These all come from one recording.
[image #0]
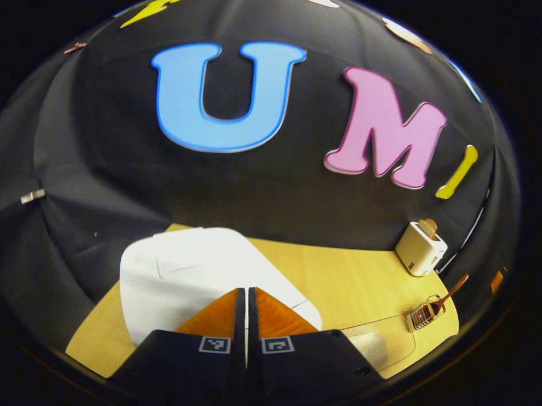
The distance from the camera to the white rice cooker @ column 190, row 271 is 7.9 in.
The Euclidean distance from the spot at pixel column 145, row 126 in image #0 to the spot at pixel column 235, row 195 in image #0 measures 12.5 in.
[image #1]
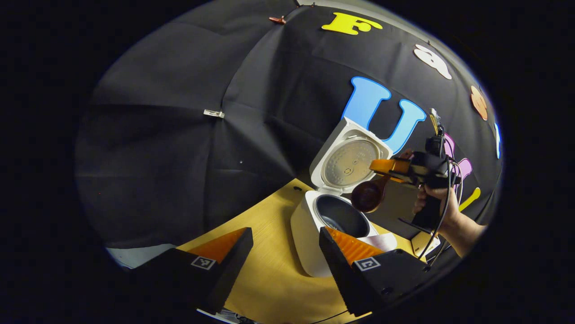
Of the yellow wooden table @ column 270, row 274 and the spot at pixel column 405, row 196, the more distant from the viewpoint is the spot at pixel column 405, row 196.
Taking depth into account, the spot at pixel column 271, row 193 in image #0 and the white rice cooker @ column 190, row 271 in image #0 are 12.4 in apart.
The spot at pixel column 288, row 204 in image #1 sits 22.0 in from the camera.
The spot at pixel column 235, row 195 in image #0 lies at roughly 18.7 in from the camera.
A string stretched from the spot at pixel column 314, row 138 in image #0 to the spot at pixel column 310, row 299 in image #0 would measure 17.5 in.
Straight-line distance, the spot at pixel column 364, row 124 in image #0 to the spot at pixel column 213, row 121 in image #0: 13.2 in.
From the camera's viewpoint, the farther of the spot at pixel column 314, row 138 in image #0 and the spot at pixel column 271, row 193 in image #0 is the spot at pixel column 271, row 193 in image #0.
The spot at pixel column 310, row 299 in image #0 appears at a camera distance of 16.1 in.
